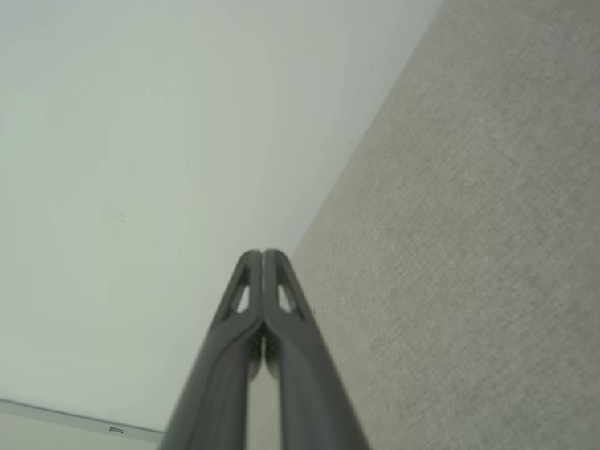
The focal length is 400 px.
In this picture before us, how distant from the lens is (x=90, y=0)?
48.7cm

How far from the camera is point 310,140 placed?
611 millimetres

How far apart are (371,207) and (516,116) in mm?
135

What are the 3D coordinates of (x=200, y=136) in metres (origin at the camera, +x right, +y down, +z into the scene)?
(-0.155, -0.138, 0.597)

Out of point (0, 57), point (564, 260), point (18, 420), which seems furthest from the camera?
point (18, 420)

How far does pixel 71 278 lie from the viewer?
74.1 cm

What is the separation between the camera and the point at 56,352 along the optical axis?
866 mm

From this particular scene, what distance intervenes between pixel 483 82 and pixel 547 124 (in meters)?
0.07

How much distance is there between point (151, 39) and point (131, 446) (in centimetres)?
107.0

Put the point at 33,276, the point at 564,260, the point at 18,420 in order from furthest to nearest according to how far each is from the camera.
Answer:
the point at 18,420, the point at 33,276, the point at 564,260

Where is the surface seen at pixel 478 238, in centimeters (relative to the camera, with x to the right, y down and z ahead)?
(9.2, 0.7, 21.4)

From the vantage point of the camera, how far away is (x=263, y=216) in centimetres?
68.1

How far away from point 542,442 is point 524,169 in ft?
0.40

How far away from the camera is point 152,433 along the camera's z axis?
3.561ft

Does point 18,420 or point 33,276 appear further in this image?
point 18,420

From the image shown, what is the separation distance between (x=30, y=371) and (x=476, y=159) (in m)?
1.11

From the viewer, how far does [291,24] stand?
522 mm

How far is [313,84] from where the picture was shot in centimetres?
56.7

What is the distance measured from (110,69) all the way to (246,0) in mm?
214

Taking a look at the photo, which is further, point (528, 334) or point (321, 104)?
point (321, 104)

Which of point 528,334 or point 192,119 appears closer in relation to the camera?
point 528,334

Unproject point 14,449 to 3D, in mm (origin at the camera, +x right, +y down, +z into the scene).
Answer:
(-782, 619, 959)

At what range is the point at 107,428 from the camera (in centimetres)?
105.0
